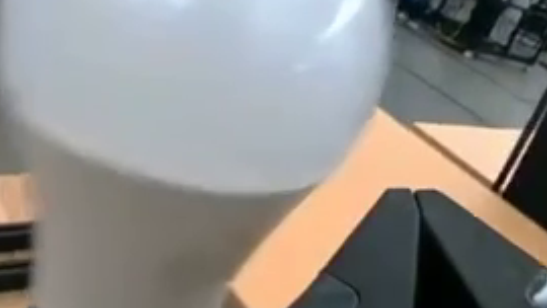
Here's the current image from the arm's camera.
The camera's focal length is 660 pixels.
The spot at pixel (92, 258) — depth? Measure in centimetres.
10.4
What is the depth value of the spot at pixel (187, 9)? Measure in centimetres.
9.4
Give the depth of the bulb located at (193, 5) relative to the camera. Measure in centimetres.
9.4
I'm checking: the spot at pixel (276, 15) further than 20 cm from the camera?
No
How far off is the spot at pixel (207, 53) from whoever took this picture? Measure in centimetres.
9.4
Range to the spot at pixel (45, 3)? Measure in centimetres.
9.4
